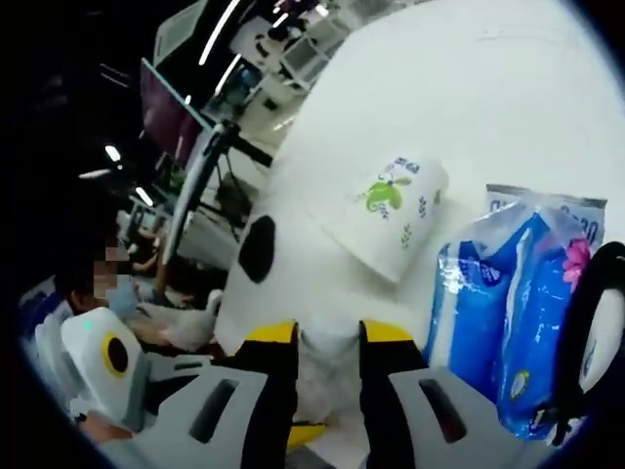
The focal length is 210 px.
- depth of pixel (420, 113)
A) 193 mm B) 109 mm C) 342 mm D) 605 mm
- A)
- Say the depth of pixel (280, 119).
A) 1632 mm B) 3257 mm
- B)
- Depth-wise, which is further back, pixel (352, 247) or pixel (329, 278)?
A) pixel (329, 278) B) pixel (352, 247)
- A)
